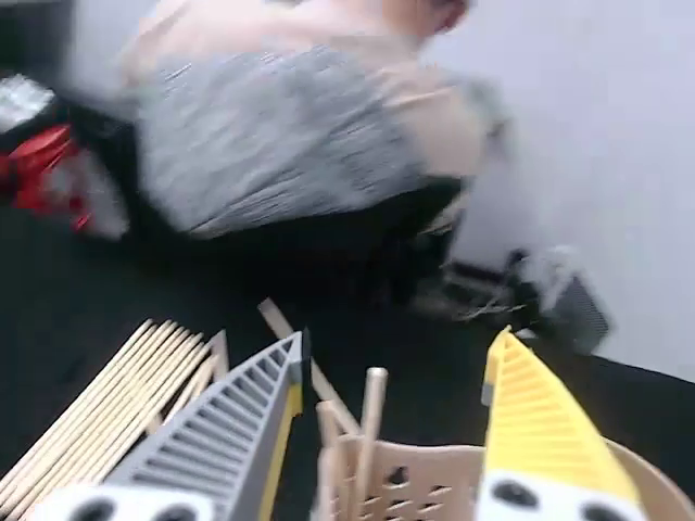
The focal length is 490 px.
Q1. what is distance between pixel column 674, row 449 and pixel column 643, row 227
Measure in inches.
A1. Approximately 28 inches

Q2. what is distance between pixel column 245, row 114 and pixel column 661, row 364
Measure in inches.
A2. Approximately 39 inches

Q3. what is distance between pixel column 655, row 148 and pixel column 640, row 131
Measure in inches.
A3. Approximately 2 inches

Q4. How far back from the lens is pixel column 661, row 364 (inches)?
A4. Approximately 39 inches

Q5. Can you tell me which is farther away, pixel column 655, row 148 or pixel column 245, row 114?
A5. Pixel column 655, row 148

